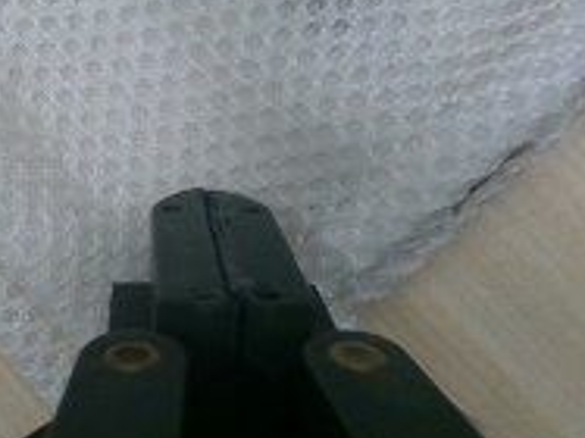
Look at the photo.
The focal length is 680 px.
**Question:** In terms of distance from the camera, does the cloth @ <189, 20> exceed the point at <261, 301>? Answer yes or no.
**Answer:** Yes

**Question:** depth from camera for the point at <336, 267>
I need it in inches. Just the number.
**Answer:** 4.0

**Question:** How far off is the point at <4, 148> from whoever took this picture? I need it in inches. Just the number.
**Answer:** 3.7

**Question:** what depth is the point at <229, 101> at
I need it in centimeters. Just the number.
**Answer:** 10.0

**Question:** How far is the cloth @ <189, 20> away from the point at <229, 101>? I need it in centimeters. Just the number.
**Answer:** 1.4

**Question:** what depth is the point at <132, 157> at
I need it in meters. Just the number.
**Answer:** 0.099

